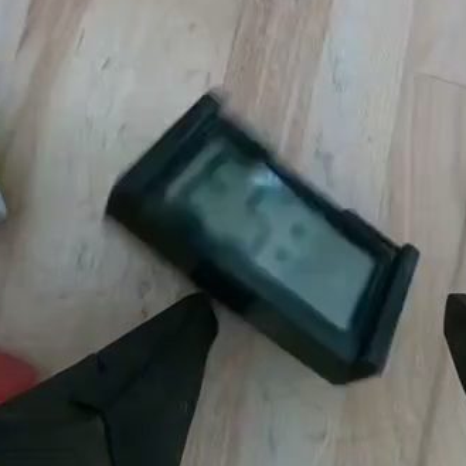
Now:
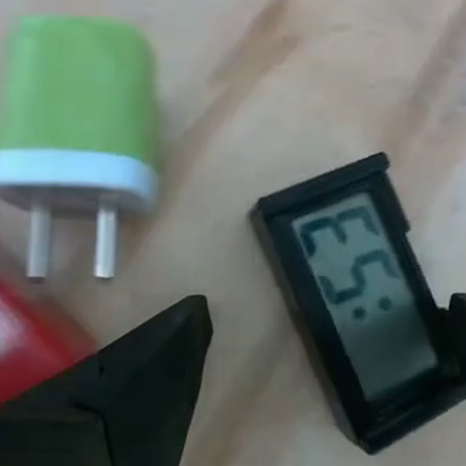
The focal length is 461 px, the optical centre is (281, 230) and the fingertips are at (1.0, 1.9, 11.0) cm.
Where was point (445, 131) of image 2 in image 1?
[301, 5]
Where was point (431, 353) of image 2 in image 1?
[365, 257]
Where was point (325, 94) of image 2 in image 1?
[155, 9]
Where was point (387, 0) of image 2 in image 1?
out of view
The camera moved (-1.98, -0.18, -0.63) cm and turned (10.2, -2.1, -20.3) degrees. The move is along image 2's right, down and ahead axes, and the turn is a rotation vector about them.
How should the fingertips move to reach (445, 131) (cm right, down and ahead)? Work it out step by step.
In image 1: (301, 5)
Lens distortion: small
Without the rotation = (301, 5) rotated by (-10.2, 2.1, 20.3) degrees = (374, 119)
Disparity in x = 374 − 445 = -71 px
Pixels from centre = 374 − 281 = 93 px
Depth = (focal length × move right − pixels from centre × move ahead) ÷ disparity = (461 × (-1.98) − 93 × (-0.63)) ÷ (-71) = (-912.78 − (-58.59)) ÷ (-71) = -854.19 ÷ (-71) = 12.0 cm
Right of the camera = (x − centre x) × depth ÷ focal length = (445 − 281) × 12.0 ÷ 461 = 4.3 cm
Down from the camera = (y − centre y) × depth ÷ focal length = (131 − 230) × 12.0 ÷ 461 = -2.6 cm
Offset = (right, down, depth) − fingertips = (4.3, -2.6, 12.0) − (1.0, 1.9, 11.0) = (3.3, -4.5, 1.0) cm
If I closed now, would that point be between the fingertips? no
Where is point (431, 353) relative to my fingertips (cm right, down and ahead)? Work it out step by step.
In image 1: (365, 257)
Lens distortion: small
Without the rotation = (365, 257) rotated by (-10.2, 2.1, 20.3) degrees = (355, 372)
Disparity in x = 355 − 431 = -76 px
Pixels from centre = 355 − 281 = 74 px
Depth = (focal length × move right − pixels from centre × move ahead) ÷ disparity = (461 × (-1.98) − 74 × (-0.63)) ÷ (-76) = (-912.78 − (-46.62)) ÷ (-76) = -866.16 ÷ (-76) = 11.4 cm
Right of the camera = (x − centre x) × depth ÷ focal length = (431 − 281) × 11.4 ÷ 461 = 3.7 cm
Down from the camera = (y − centre y) × depth ÷ focal length = (353 − 230) × 11.4 ÷ 461 = 3.0 cm
Offset = (right, down, depth) − fingertips = (3.7, 3.0, 11.4) − (1.0, 1.9, 11.0) = (2.7, 1.1, 0.4) cm
If I closed now, would that point be between the fingertips? maybe
